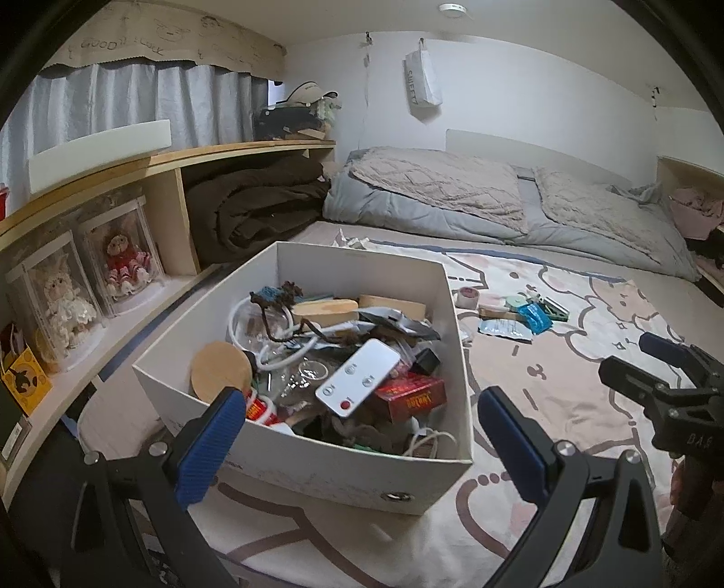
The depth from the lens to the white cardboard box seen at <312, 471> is 167 mm.
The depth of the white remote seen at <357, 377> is 251 mm.
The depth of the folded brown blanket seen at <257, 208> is 591 mm.
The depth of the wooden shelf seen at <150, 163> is 347 mm.
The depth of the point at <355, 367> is 257 mm.
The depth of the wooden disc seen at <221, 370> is 243 mm.
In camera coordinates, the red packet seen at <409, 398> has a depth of 218 mm.
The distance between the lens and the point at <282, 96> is 1136 mm.
